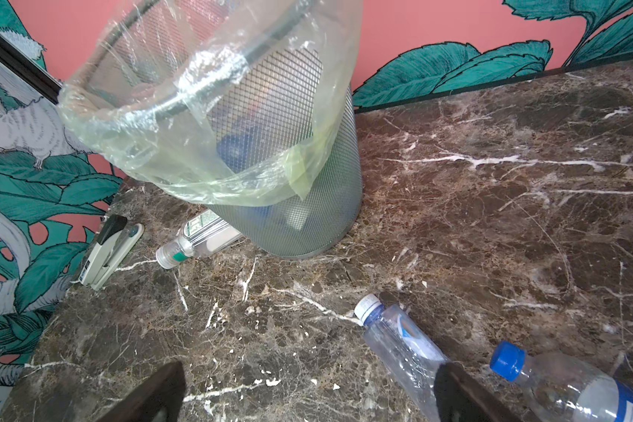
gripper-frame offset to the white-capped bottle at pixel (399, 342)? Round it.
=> Right: 0.10 m, down: 0.12 m, forward: 0.12 m.
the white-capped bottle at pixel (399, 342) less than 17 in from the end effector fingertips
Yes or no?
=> Yes.
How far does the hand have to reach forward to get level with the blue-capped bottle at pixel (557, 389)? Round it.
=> ~0.07 m.
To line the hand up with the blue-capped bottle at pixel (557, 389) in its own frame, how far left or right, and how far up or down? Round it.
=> Right: 0.21 m, down: 0.11 m.
